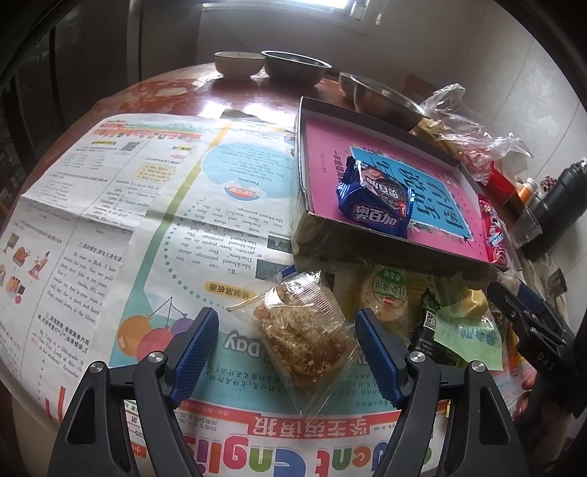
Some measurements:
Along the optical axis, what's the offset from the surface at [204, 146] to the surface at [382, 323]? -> -8.1 centimeters
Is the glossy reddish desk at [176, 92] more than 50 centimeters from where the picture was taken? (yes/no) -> no
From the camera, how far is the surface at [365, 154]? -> 24.8 centimeters
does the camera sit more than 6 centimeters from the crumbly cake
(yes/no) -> yes
